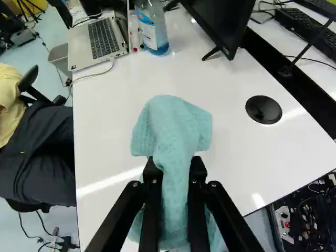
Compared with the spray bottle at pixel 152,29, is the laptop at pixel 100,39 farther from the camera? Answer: Yep.
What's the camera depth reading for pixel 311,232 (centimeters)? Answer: 64.2 centimetres.
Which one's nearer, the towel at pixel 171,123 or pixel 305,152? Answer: The towel at pixel 171,123.
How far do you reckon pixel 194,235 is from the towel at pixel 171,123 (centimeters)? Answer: 9.1 centimetres.
